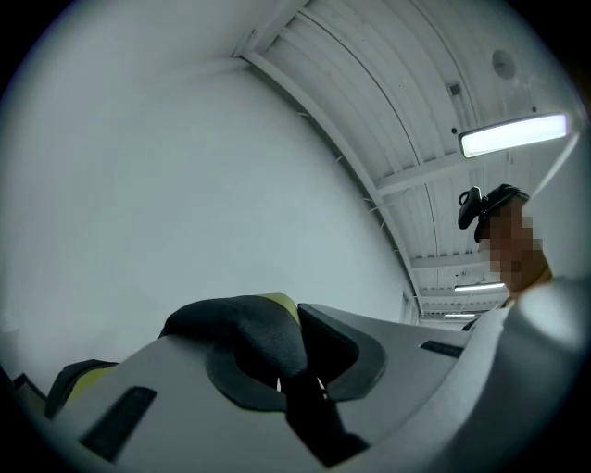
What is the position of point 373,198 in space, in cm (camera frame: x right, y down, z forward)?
(83.5, -40.5, 135.2)

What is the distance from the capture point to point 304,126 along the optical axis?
3.315 ft

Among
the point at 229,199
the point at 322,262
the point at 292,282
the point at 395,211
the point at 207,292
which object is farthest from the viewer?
the point at 395,211

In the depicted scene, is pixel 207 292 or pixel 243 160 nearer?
pixel 207 292

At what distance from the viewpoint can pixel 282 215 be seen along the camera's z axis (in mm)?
764

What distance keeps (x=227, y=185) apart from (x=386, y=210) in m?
1.577

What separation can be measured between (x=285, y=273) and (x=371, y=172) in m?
1.388

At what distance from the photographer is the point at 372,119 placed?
90.3 centimetres

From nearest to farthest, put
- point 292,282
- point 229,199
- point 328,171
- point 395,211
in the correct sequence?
1. point 229,199
2. point 292,282
3. point 328,171
4. point 395,211

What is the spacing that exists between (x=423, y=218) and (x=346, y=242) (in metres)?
1.309

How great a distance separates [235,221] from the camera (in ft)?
1.965

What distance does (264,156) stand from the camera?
745 mm

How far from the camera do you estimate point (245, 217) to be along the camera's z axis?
24.88 inches

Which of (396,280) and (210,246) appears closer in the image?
(210,246)

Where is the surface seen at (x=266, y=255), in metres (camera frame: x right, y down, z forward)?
(-0.143, 0.091, 0.671)

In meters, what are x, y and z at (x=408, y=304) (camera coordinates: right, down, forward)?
(2.405, 1.446, 2.344)

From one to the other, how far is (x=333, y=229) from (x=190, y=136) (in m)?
1.041

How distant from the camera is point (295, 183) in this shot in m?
0.855

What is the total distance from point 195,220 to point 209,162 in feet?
0.939

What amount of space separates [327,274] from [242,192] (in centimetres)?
72.8

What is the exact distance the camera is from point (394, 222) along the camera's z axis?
151.7 centimetres

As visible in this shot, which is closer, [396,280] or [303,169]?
[303,169]

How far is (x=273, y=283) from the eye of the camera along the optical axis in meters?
0.668
